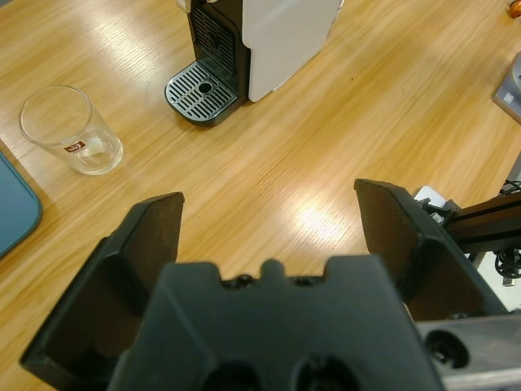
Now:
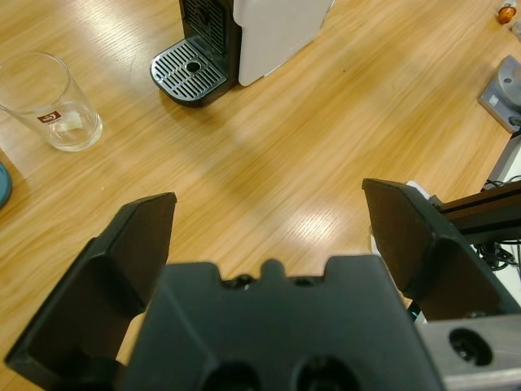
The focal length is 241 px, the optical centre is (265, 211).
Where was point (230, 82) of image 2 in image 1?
[241, 99]
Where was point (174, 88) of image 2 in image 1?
[188, 109]
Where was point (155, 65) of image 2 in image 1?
[170, 88]
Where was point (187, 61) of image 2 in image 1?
[199, 82]
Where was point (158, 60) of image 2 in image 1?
[172, 84]
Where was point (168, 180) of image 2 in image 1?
[185, 197]
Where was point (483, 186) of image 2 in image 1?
[502, 187]
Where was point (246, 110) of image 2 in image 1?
[257, 125]
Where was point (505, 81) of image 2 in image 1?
[519, 77]
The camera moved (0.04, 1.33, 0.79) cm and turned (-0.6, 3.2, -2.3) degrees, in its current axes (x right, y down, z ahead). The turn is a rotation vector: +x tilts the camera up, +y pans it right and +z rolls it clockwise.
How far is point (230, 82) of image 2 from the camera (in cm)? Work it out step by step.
Same point in image 1: (241, 99)
Lens distortion: small
Without the rotation = (241, 99) rotated by (0.6, -3.2, 2.3) degrees = (232, 94)
Shift in y = 94 - 82 = 12 px
Pixels from centre = 94 - 211 = -117 px
Depth = (focal length * move down - pixels from centre * move ahead) / shift = (241 * 1.33 - (-117) * 0.79) / 12 = (320.53 - (-92.43)) / 12 = 412.96 / 12 = 34.4 cm
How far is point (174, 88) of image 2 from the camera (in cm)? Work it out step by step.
Same point in image 1: (188, 109)
Lens distortion: small
Without the rotation = (188, 109) rotated by (0.6, -3.2, 2.3) degrees = (177, 101)
Shift in y = 101 - 88 = 13 px
Pixels from centre = 101 - 211 = -110 px
Depth = (focal length * move down - pixels from centre * move ahead) / shift = (241 * 1.33 - (-110) * 0.79) / 13 = (320.53 - (-86.9)) / 13 = 407.43 / 13 = 31.3 cm
